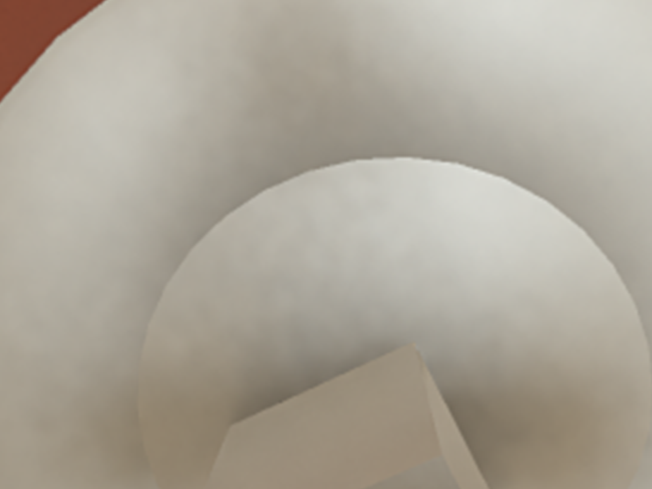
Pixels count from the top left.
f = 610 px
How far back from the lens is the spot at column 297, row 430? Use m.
Its depth is about 0.130 m.
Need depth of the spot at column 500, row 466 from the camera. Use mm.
It's about 151 mm away.
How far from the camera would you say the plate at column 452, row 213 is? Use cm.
It's 13.9 cm away.
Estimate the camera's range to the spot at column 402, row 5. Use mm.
Roughly 123 mm from the viewpoint.
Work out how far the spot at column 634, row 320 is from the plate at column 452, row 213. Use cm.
5.1 cm or so.
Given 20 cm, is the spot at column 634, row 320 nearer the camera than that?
Yep
